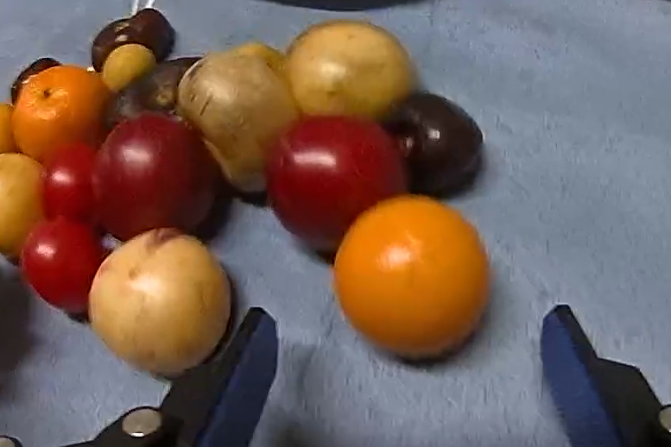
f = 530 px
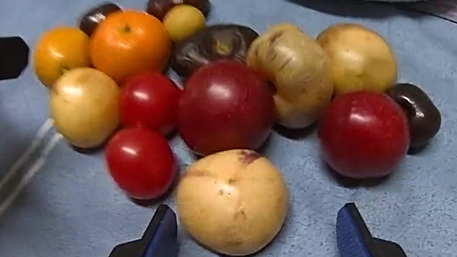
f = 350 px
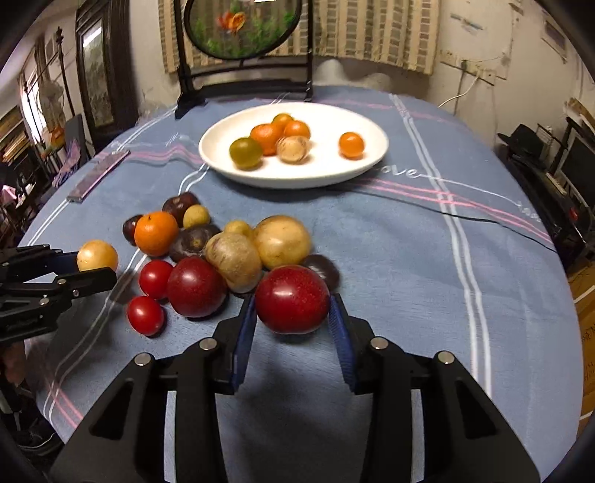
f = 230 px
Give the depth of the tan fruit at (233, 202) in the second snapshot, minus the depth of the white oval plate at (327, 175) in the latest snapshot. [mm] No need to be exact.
-93

